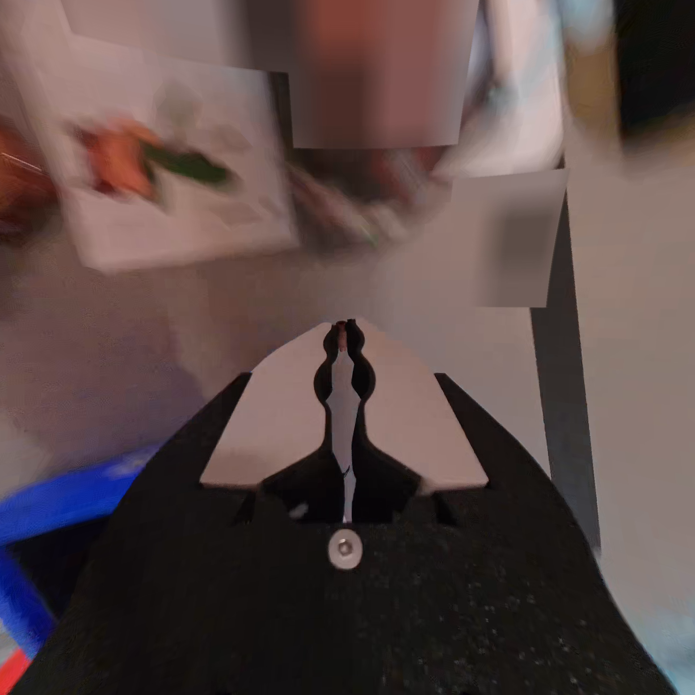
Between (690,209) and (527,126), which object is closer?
(527,126)

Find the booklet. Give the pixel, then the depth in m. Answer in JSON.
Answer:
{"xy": [180, 188], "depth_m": 0.248}

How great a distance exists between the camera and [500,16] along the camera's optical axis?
0.240 m

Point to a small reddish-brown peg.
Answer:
[342,336]

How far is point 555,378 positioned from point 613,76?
27.8cm

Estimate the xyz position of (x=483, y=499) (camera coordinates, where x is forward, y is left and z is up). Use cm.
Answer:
(6.1, -2.8, -3.2)

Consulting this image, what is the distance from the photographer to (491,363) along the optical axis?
0.961ft

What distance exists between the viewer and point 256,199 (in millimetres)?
253

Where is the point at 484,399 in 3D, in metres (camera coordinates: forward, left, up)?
(0.299, -0.140, -0.054)

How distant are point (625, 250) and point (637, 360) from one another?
114mm

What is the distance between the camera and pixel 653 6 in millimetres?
73

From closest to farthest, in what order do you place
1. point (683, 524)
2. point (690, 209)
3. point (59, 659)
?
1. point (59, 659)
2. point (690, 209)
3. point (683, 524)

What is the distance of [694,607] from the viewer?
357 millimetres

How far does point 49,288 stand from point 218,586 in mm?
330

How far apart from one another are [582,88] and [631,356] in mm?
316

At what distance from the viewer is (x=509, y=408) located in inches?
11.89

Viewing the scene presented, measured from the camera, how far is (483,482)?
0.209 feet

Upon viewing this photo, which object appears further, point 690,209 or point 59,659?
point 690,209

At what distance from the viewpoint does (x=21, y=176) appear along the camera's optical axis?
21.3 cm
